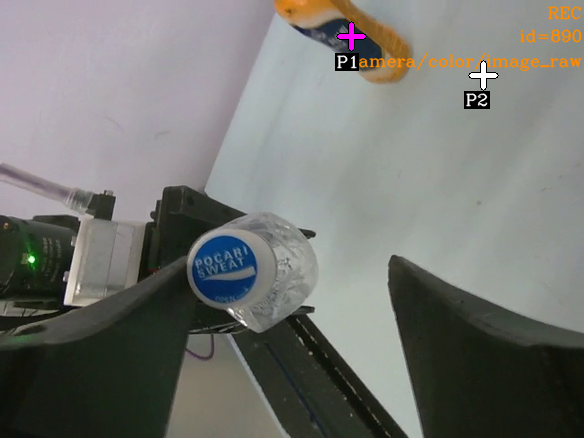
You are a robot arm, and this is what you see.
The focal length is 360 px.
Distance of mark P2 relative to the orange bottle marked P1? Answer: about 5.8 in
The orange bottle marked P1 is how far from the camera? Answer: about 15.5 in
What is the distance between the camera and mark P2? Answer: about 15.0 in
